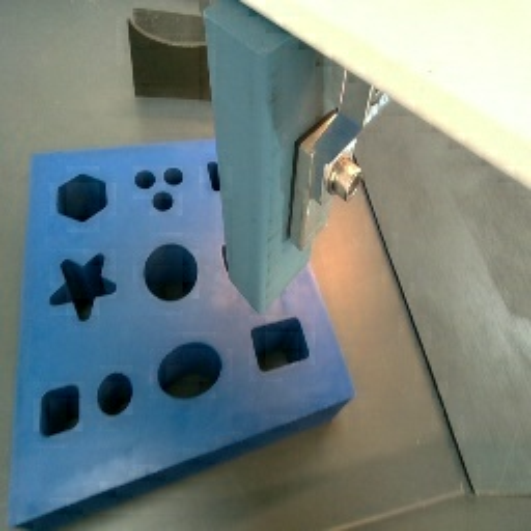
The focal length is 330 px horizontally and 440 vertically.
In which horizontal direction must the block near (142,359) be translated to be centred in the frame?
right
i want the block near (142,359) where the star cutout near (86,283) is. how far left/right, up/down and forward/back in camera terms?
5.9 centimetres to the left / 4.0 centimetres up / 3.4 centimetres forward
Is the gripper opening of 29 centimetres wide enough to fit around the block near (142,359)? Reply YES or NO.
YES
